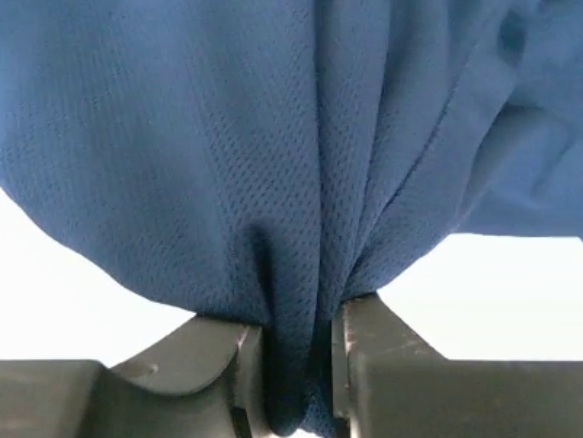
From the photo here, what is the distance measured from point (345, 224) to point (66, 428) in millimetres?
76

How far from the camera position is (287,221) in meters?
0.10

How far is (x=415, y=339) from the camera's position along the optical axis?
0.09 metres

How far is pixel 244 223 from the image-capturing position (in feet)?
0.34

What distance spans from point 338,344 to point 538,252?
12.14 inches

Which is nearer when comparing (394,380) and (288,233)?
(394,380)

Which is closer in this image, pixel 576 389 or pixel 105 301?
pixel 576 389

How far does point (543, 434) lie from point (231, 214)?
78 millimetres

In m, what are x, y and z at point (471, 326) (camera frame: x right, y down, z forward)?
(0.124, 0.074, 0.387)

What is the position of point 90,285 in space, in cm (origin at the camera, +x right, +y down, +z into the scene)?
(-11.4, 3.8, 33.5)

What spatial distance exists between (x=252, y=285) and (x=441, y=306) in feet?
0.97

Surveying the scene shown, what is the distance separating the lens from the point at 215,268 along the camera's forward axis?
0.10 metres

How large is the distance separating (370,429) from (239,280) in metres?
0.07

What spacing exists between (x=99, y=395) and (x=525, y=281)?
14.76 inches

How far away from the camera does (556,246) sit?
1.168 feet

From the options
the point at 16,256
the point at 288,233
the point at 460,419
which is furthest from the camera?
the point at 16,256

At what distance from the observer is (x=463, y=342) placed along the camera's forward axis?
39.4 centimetres

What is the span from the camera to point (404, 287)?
0.36 meters

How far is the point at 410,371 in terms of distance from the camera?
0.04m

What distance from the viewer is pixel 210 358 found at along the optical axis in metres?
0.08

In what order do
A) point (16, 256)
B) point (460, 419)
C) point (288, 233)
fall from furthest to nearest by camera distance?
point (16, 256) → point (288, 233) → point (460, 419)

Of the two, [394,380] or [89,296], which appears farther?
[89,296]

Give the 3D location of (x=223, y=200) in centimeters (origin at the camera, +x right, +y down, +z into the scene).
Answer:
(-1.2, -0.4, 10.5)
